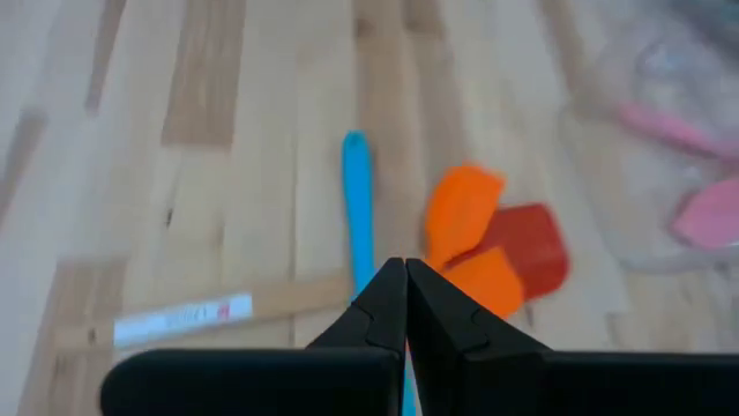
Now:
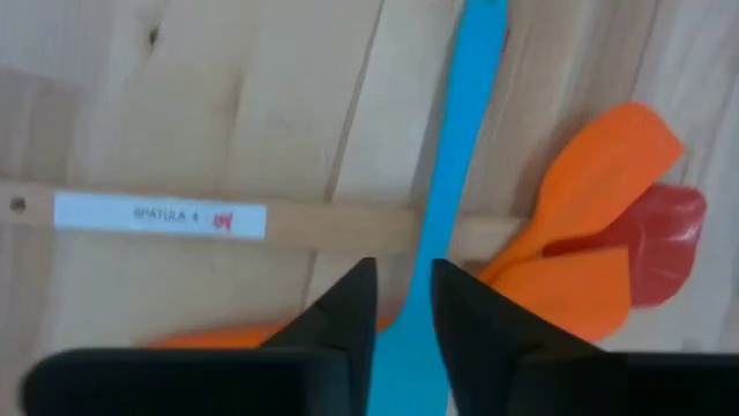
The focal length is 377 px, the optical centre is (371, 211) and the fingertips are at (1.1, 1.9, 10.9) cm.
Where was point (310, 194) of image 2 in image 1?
[278, 277]
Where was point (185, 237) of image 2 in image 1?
[200, 332]
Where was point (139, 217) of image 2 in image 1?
[169, 322]
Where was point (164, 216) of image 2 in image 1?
[185, 318]
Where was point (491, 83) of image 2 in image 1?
[370, 182]
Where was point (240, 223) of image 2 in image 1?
[235, 309]
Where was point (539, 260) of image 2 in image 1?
[447, 271]
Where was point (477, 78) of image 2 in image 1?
[361, 181]
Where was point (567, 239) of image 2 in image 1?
[459, 254]
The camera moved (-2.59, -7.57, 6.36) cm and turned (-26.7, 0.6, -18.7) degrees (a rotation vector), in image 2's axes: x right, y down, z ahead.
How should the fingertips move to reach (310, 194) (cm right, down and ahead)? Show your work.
Match in image 1: (278, 277)
Lens distortion: small
Without the rotation = (278, 277) rotated by (26.7, -0.6, 18.7) degrees = (282, 64)
Shift in y = 64 - 194 = -130 px
Pixels from centre = 64 - 211 = -147 px
Depth = (focal length · move down - pixels from centre · move ahead) / shift = (377 · (-7.57) - (-147) · 6.36) / (-130) = (-2853.89 - (-934.92)) / (-130) = -1918.97 / (-130) = 14.8 cm
Right of the camera = (x - centre x) · depth / focal length = (310 - 371) · 14.8 / 377 = -2.4 cm
Down from the camera = (y - centre y) · depth / focal length = (194 - 211) · 14.8 / 377 = -0.7 cm
From the fingertips = (right, down, depth) - fingertips = (-2.4, -0.7, 14.8) - (1.1, 1.9, 10.9) = (-3.5, -2.6, 3.9) cm
Between the fingers? no
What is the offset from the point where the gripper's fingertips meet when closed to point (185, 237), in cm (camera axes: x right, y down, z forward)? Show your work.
Match in image 1: (200, 332)
Lens distortion: small
Without the rotation = (200, 332) rotated by (26.7, -0.6, 18.7) degrees = (195, 93)
Shift in y = 93 - 237 = -144 px
Pixels from centre = 93 - 211 = -118 px
Depth = (focal length · move down - pixels from centre · move ahead) / shift = (377 · (-7.57) - (-118) · 6.36) / (-144) = (-2853.89 - (-750.48)) / (-144) = -2103.41 / (-144) = 14.6 cm
Right of the camera = (x - centre x) · depth / focal length = (185 - 371) · 14.6 / 377 = -7.2 cm
Down from the camera = (y - centre y) · depth / focal length = (237 - 211) · 14.6 / 377 = 1.0 cm
From the fingertips = (right, down, depth) - fingertips = (-7.2, 1.0, 14.6) - (1.1, 1.9, 10.9) = (-8.3, -0.9, 3.7) cm
Between the fingers? no
